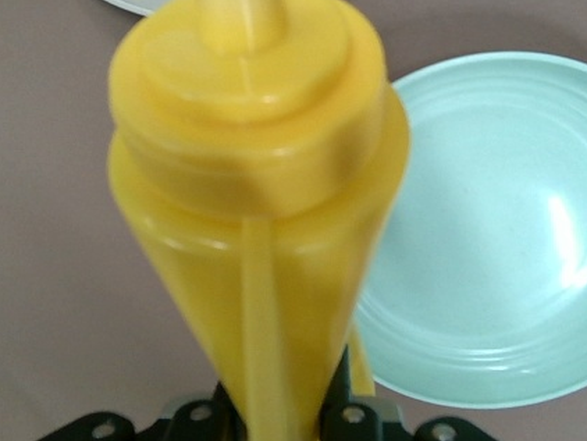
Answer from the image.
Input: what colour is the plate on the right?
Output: light aqua green
Input: What's the camera's distance to the yellow squeeze bottle at x=253, y=163? I need it in mm.
Output: 73
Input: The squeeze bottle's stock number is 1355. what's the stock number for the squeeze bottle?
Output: 1355
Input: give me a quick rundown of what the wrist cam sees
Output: A squeeze bottle with a screw-on cap fills the middle of the view, close to the camera, with the dark gripper parts at the bottom edge. A round plate sits to the right on a plain brownish-grey surface. The edge of another pale item just shows at the top.
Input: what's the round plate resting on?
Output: The plate is on the plain flat surface.
Input: Tell me the distance from the viewpoint to the spot at pixel x=223, y=365. I need it in mm.
Output: 104
